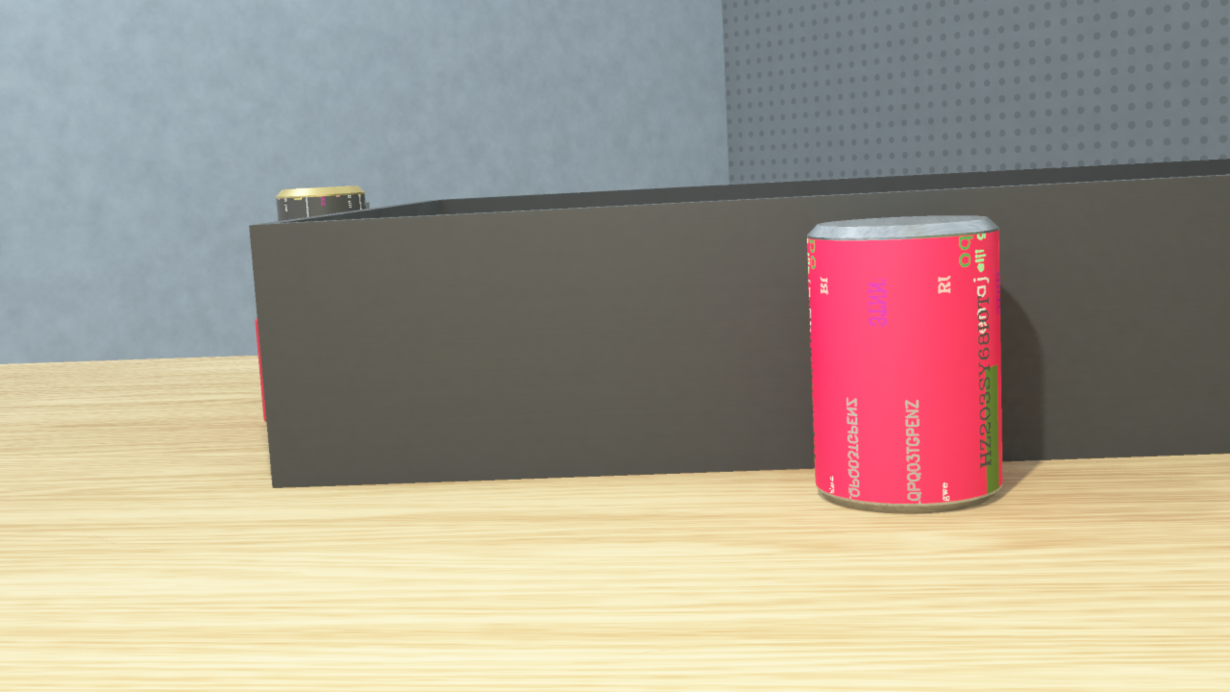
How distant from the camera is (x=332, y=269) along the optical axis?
1.945ft

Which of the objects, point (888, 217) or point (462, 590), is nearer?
point (462, 590)

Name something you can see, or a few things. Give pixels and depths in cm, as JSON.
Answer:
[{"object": "can", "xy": [906, 362], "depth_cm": 49.7}]

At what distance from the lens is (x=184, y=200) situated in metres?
3.75

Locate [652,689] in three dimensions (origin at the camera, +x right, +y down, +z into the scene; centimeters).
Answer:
(1.0, 9.1, 35.2)

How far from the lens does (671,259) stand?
0.58 metres

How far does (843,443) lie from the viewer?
0.52 meters

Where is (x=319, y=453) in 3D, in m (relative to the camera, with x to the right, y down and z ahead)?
(-0.134, 0.049, 0.605)

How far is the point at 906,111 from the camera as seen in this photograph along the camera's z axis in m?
4.57

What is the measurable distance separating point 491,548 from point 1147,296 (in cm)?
30.1

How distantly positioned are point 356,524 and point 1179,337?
0.36m

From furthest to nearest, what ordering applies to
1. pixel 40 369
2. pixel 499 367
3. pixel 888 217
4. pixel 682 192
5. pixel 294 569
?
pixel 40 369 → pixel 682 192 → pixel 499 367 → pixel 888 217 → pixel 294 569

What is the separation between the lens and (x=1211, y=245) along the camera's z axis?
56.6 centimetres

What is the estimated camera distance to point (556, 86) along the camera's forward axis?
4.61 metres

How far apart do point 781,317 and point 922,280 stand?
10.0cm

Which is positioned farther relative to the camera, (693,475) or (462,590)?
(693,475)

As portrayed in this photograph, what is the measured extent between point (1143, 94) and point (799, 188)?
336.7cm

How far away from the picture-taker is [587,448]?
1.956 ft
